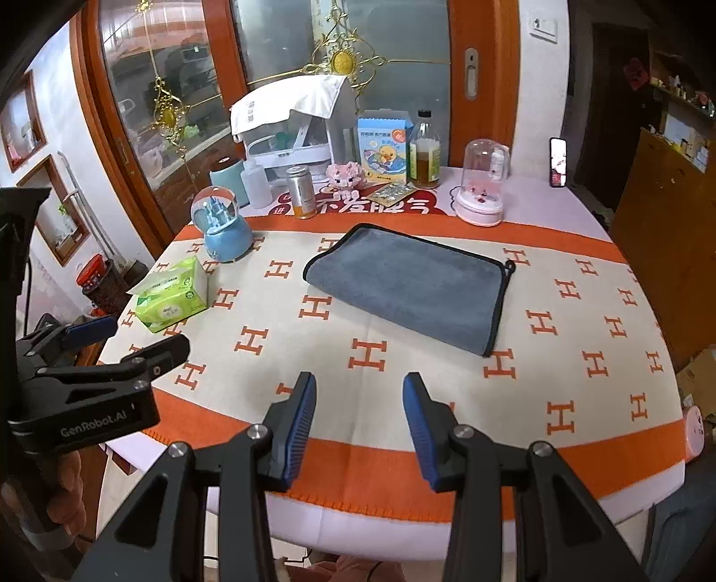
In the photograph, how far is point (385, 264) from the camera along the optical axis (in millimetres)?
444

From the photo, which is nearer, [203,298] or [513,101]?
[203,298]

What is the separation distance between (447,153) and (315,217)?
48.9 centimetres

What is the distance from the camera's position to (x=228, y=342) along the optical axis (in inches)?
15.23

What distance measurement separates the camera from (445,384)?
316mm

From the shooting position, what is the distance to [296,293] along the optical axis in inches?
17.19

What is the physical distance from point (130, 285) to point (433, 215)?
1732 mm

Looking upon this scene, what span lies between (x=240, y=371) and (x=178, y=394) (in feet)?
0.37

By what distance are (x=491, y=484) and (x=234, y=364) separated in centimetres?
37.5

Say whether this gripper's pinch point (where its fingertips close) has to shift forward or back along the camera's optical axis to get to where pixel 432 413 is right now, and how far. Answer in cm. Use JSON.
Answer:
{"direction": "back", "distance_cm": 3.7}

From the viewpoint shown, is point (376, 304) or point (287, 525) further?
point (376, 304)

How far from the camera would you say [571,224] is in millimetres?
506

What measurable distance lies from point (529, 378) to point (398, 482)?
0.21m

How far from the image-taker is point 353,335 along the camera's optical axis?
37.5 centimetres

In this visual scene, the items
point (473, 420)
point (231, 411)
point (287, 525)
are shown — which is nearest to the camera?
point (287, 525)

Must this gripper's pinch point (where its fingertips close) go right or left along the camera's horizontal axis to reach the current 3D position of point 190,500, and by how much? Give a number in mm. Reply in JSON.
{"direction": "left", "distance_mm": 49}

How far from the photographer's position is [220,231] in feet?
1.52

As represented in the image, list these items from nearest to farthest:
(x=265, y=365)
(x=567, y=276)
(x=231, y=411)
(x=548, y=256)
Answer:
(x=231, y=411), (x=265, y=365), (x=567, y=276), (x=548, y=256)

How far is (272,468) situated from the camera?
6.8 cm

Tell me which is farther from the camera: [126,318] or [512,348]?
[126,318]

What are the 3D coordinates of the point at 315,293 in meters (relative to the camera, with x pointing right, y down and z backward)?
(-0.069, -0.023, -0.432)

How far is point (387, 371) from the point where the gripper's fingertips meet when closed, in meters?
0.21

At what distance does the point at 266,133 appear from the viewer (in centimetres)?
60.7

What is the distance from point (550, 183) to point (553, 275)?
0.46m

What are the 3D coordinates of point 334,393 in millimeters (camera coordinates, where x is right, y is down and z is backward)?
(-30, 105, -325)

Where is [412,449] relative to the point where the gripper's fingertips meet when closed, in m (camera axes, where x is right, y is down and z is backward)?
(0.059, 0.121, -0.142)

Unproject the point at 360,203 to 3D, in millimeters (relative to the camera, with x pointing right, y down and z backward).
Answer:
(5, -239, -599)
